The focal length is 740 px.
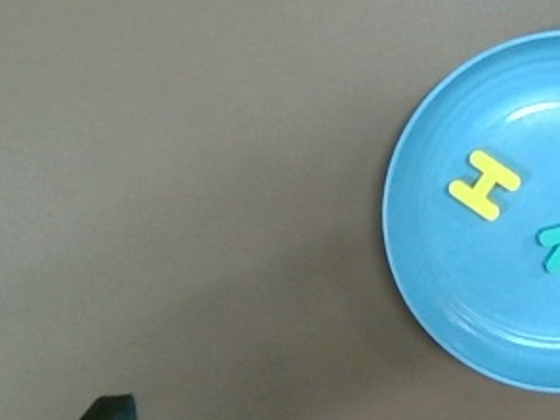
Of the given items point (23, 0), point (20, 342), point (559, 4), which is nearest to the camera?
point (559, 4)

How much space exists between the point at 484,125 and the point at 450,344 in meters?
0.12

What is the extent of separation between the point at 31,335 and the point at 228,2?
0.23m

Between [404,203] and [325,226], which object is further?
[325,226]

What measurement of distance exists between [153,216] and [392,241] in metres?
0.14

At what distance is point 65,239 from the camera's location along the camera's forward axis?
465 millimetres

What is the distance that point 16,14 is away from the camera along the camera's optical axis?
1.456ft

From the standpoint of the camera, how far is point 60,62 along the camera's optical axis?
444 millimetres

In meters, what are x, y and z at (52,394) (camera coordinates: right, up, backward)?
(-0.134, -0.109, -0.487)

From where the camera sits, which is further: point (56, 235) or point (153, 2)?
point (56, 235)

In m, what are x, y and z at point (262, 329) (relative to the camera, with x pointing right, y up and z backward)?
(-0.008, -0.069, -0.451)

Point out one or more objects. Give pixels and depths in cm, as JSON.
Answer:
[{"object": "blue plate", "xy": [452, 314], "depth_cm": 41.2}]

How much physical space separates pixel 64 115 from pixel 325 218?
0.535 ft

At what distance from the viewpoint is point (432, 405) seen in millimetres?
439

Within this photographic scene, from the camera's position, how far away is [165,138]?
440mm

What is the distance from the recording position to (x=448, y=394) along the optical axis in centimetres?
43.6

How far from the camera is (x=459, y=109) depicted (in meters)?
0.40

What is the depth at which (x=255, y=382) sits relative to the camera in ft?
1.51
